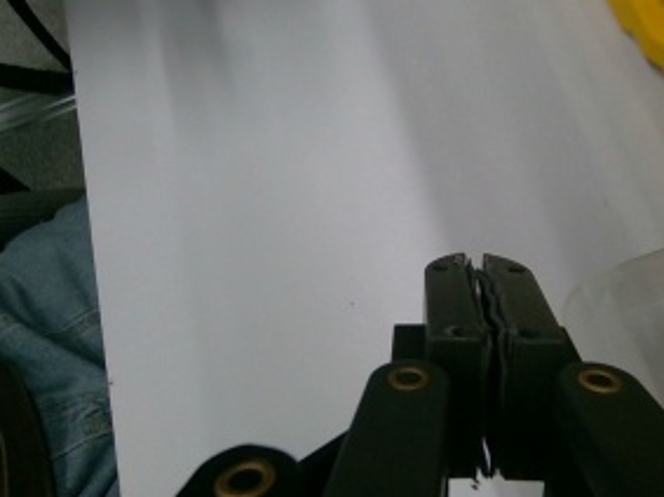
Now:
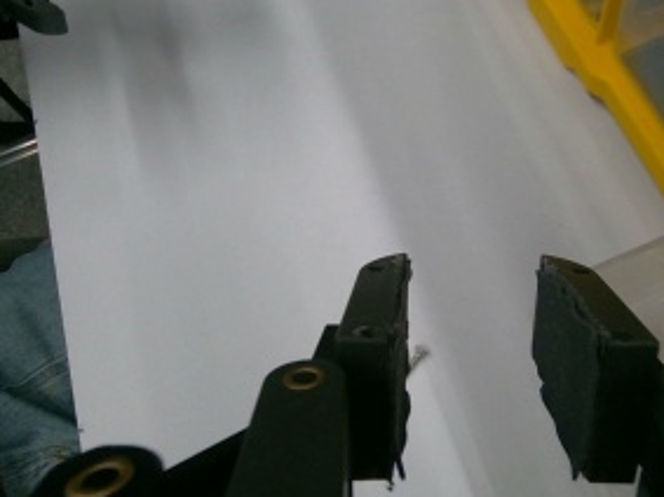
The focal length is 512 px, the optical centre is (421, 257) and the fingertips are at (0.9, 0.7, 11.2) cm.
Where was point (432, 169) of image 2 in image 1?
[474, 141]
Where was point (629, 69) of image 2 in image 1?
out of view
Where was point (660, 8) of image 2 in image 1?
out of view
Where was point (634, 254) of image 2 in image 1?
out of view
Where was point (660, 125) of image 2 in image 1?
out of view
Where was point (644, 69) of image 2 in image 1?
out of view
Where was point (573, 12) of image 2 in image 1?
out of view
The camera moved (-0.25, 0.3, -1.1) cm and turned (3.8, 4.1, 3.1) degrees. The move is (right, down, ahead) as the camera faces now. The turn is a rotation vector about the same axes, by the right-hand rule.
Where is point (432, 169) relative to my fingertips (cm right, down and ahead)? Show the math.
In image 1: (474, 141)
Lens distortion: small
With the camera's turn undone = (474, 141) rotated by (-3.8, -4.1, -3.1) degrees = (431, 175)
Shift in y = 175 - 169 = 6 px, too small to triangulate
Depth by eye ~ 27.4 cm
Right of the camera = (x - centre x) * depth / focal length = (432 - 421) * 27.4 / 512 = 0.6 cm
Down from the camera = (y - centre y) * depth / focal length = (169 - 257) * 27.4 / 512 = -4.7 cm
Offset = (right, down, depth) - fingertips = (0.6, -4.7, 27.4) - (0.9, 0.7, 11.2) = (-0.3, -5.4, 16.2) cm
Between the fingers? no
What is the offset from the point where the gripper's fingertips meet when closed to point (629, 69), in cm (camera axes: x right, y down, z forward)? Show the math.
In image 1: out of view, so can't triangulate
Depth by eye ~ 25.0 cm
Right of the camera ~ 10.3 cm
Down from the camera ~ -9.3 cm
Offset = (right, down, depth) - fingertips = (10.3, -9.3, 25.0) - (0.9, 0.7, 11.2) = (9.4, -10.0, 13.8) cm
Between the fingers? no
